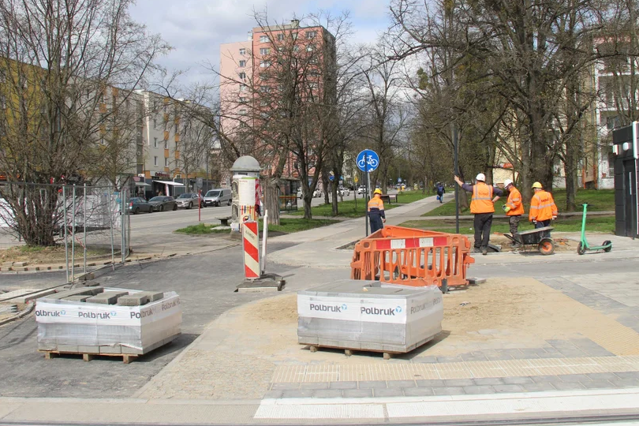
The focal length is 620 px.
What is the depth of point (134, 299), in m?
7.121
